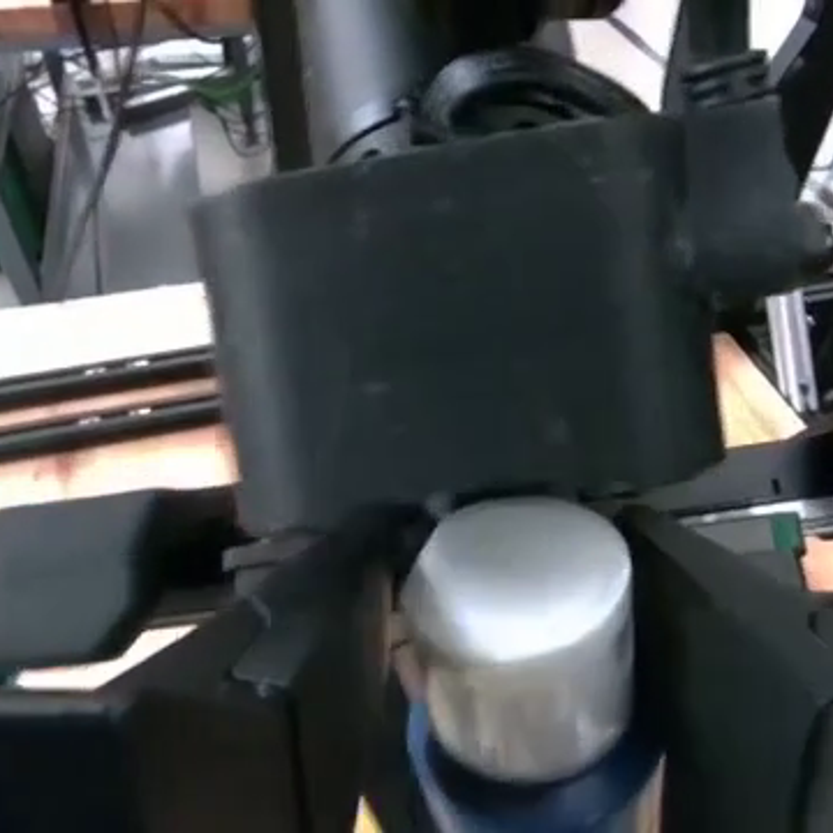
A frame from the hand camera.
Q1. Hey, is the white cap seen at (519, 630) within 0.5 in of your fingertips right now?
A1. No.

